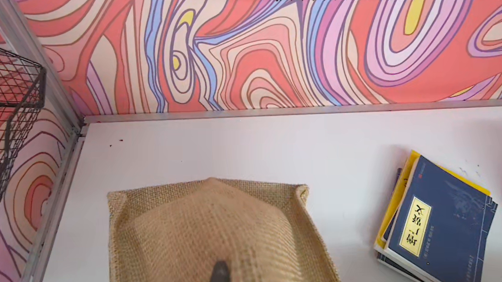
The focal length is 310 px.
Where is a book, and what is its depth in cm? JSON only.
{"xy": [430, 240], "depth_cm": 49.1}
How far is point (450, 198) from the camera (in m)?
0.531
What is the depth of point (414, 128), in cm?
69.3
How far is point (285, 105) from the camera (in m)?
0.762
